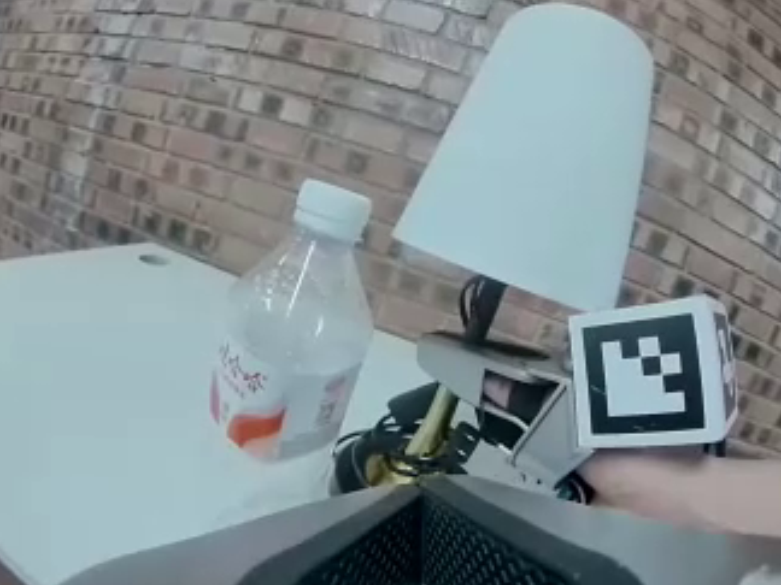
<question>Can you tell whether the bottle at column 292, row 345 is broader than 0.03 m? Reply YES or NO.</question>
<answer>YES</answer>
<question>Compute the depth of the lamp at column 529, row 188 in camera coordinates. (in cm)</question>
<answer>I'd estimate 18.0 cm.</answer>
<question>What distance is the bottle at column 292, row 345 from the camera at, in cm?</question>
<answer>It's 14.1 cm away.</answer>
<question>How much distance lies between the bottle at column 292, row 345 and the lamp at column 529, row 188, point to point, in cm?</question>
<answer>Looks like 13.8 cm.</answer>
